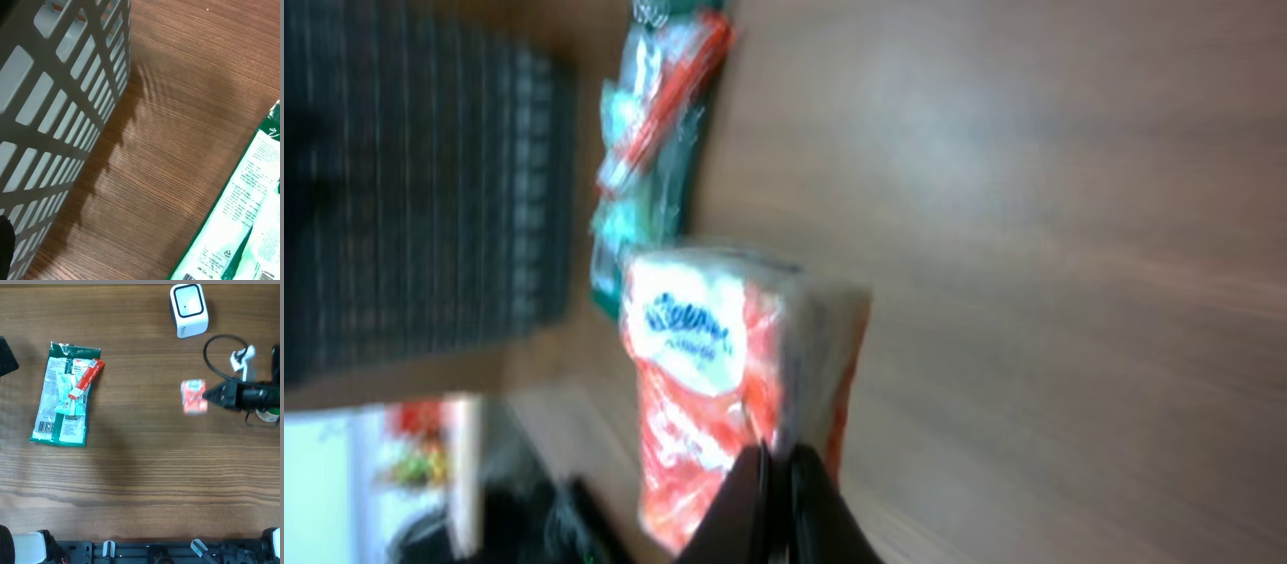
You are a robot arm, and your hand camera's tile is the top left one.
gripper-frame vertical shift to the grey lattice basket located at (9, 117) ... up: 3.0 cm
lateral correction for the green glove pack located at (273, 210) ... right
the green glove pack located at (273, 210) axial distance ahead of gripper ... 14.5 cm
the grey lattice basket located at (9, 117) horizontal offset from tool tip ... left: 6.9 cm
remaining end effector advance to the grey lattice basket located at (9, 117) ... 4.0 cm
